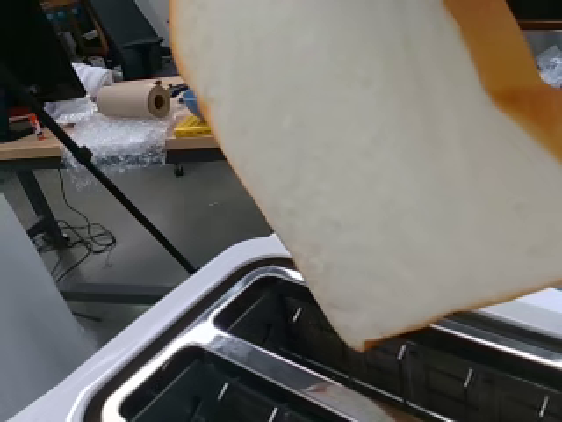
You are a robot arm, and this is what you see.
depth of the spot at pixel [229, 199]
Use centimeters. ~259.0cm
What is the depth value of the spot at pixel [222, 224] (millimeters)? ~2394mm
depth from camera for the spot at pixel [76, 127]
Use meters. ~1.478m
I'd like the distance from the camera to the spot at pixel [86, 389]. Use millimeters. ~199mm
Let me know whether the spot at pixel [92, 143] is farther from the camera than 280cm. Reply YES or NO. NO
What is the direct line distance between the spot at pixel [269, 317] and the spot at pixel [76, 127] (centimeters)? ~139.0cm
